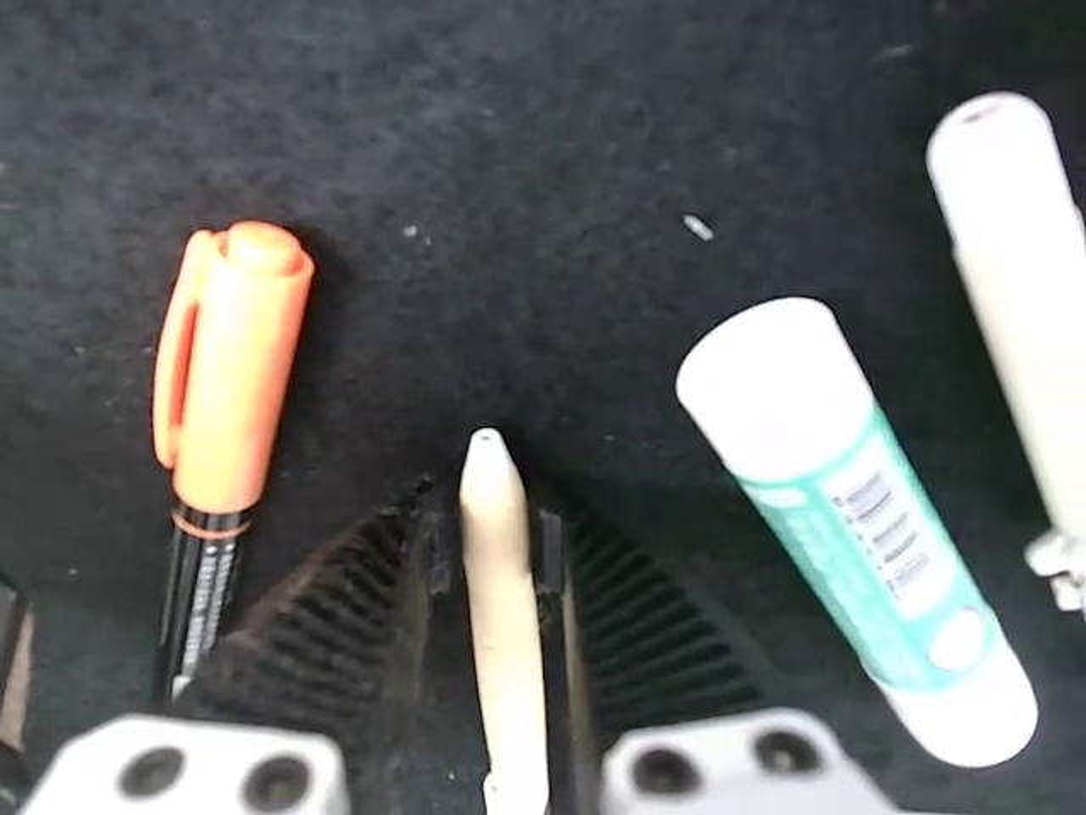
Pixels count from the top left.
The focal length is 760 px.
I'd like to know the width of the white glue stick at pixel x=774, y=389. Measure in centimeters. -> 2 cm
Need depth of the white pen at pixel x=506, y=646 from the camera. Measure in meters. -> 0.13 m
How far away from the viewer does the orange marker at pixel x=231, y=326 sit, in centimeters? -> 9 cm
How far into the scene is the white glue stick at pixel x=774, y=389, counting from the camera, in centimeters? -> 8 cm
